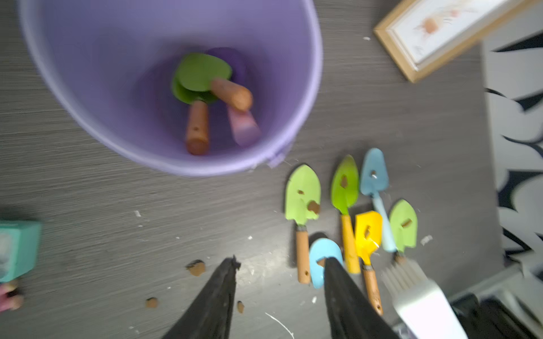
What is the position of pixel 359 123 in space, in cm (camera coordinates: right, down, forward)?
(17.5, -7.8, 40.0)

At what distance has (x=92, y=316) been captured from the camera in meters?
0.26

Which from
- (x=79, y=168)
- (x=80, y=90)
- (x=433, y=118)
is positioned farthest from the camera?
(x=433, y=118)

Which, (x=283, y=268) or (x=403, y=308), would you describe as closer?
(x=403, y=308)

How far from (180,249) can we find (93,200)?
134 millimetres

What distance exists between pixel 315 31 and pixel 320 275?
0.37 m

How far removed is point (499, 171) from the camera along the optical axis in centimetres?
54.7

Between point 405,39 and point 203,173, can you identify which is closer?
point 203,173

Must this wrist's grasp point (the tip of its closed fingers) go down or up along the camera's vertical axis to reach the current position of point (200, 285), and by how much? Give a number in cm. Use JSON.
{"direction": "down", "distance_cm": 13.4}

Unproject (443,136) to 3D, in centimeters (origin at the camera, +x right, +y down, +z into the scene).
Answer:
(41.5, -6.2, 47.3)

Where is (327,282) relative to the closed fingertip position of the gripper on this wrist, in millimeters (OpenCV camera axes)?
(24, 1, -7)

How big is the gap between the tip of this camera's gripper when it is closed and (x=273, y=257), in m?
0.27

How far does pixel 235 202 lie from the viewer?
1.060ft

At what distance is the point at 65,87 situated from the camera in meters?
0.12

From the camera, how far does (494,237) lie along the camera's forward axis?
52.6 cm

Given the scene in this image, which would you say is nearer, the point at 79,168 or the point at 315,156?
the point at 79,168

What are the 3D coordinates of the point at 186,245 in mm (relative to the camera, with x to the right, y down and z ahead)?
(-143, 123, 300)

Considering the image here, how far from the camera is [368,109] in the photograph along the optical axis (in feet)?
1.34

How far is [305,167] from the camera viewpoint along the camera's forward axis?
0.36 meters

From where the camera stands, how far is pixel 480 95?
51.7cm

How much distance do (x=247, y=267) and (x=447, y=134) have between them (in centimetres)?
55.6

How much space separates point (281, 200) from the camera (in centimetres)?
34.7

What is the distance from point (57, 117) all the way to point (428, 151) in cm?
68.9

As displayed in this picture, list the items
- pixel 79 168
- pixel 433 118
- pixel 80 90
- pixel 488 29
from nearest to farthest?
pixel 80 90 < pixel 79 168 < pixel 488 29 < pixel 433 118

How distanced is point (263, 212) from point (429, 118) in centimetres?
45.0

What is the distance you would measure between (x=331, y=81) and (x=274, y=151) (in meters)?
0.28

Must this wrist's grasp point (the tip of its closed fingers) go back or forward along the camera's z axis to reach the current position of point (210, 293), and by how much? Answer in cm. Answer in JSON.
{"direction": "back", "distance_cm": 2.6}
